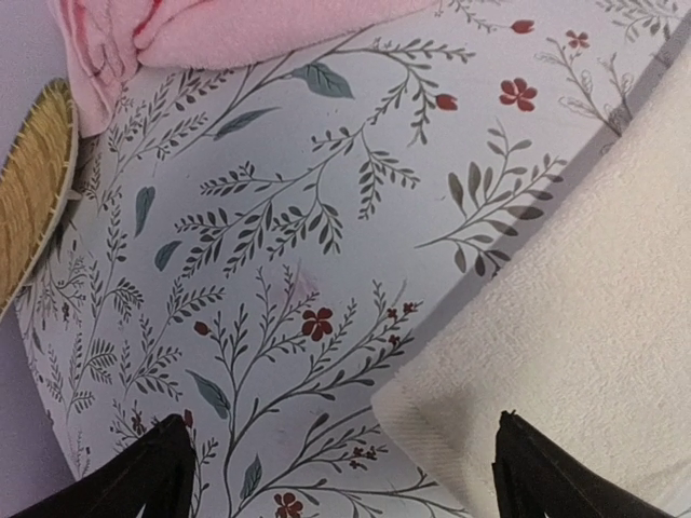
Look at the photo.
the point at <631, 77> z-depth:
11.3 cm
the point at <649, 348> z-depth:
10.0 cm
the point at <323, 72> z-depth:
16.7 cm
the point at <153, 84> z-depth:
21.9 cm
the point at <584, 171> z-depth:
11.9 cm
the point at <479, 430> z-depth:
11.5 cm
